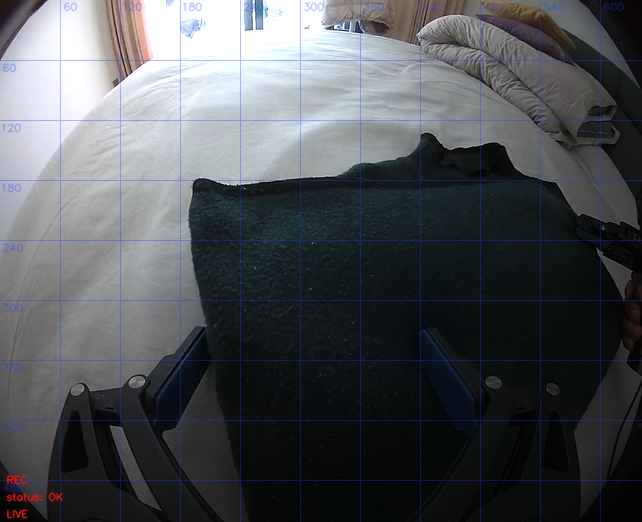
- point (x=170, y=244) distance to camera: 6 inches
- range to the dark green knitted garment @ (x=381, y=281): 5 inches
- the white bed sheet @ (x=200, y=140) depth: 9 inches
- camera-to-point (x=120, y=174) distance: 7 inches
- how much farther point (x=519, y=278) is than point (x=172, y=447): 2 inches
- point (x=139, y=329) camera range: 5 inches
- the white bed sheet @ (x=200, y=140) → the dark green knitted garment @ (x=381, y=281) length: 9 inches
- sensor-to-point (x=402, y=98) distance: 13 inches
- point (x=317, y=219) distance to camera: 6 inches
